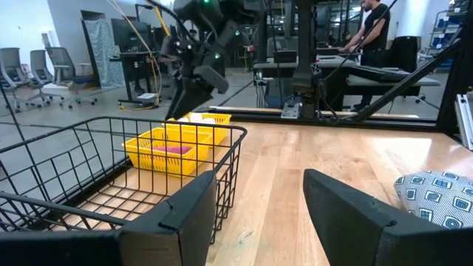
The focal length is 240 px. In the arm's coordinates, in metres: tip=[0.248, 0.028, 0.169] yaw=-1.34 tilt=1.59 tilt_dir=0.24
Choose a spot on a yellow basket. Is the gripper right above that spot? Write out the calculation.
Yellow basket: pixel (176, 158)
Spot straight below the gripper: below the picture
Error right in the picture: about -0.127 m
Error up in the picture: about 0.297 m
Picture right, in the arm's axes = (cos(yaw), sin(yaw)) = (cos(-1.34), sin(-1.34)) = (0.229, -0.973)
Picture up, in the arm's axes = (-sin(yaw), cos(yaw)) = (0.973, 0.229)
Move = error right * picture right + error up * picture up = -0.127 * (0.229, -0.973) + 0.297 * (0.973, 0.229) = (0.260, 0.192) m
New position = tip + move = (0.248, 0.028) + (0.260, 0.192) = (0.508, 0.220) m
Length of the move = sqrt(0.260^2 + 0.192^2) = 0.323 m
Lined up (within 0.02 m)? 0.323 >= 0.02, so no
